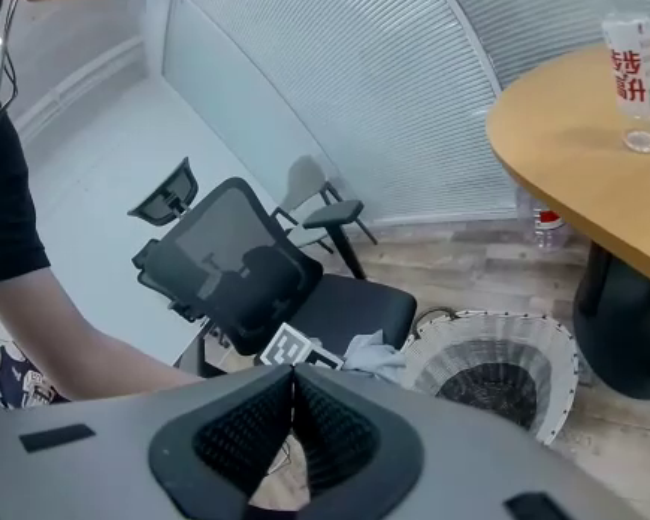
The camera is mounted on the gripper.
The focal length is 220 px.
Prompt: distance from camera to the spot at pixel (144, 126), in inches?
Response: 67.5 inches

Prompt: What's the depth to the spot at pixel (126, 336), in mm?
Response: 1763 millimeters

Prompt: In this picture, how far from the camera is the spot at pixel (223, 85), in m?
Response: 1.444 meters

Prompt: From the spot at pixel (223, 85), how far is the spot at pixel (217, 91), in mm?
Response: 132 millimeters

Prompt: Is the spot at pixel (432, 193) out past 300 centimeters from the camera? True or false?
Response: false

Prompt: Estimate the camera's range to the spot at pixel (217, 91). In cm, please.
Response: 153.0 centimeters

